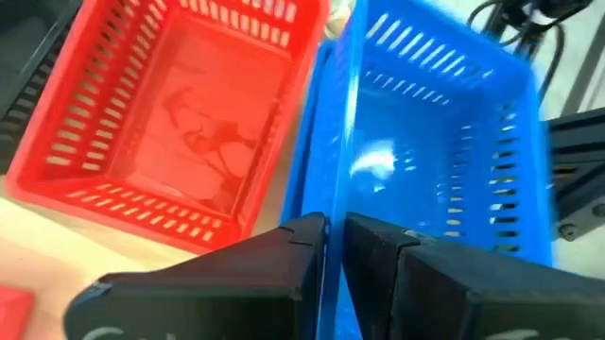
depth of the spot at x=316, y=20 = 17.4 cm
lens-to-red basket located at x=171, y=124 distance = 20.8 cm
line length the red basket located at x=171, y=124 to the blue basket located at x=425, y=161 = 17.3 cm
